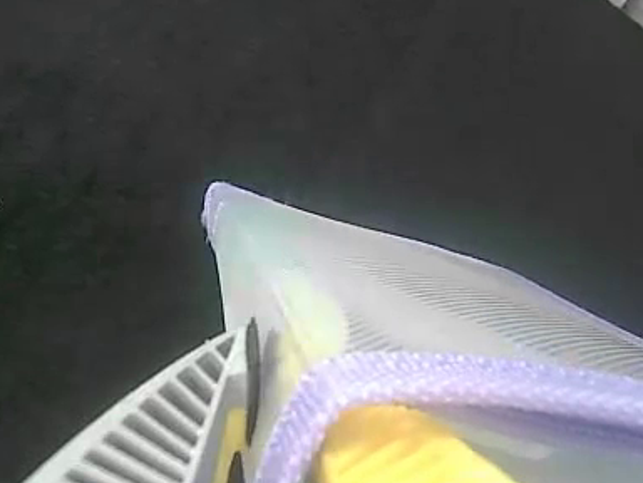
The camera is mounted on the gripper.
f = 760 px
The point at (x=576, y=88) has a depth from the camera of 36cm.
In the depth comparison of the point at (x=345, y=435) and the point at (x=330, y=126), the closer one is the point at (x=345, y=435).
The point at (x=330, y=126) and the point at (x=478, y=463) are 24cm apart.
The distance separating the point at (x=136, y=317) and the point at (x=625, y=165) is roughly 23cm.
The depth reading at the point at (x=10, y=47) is 30cm.
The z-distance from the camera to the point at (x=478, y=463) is 10cm.
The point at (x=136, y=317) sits 28cm from the camera.
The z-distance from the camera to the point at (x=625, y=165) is 35cm.
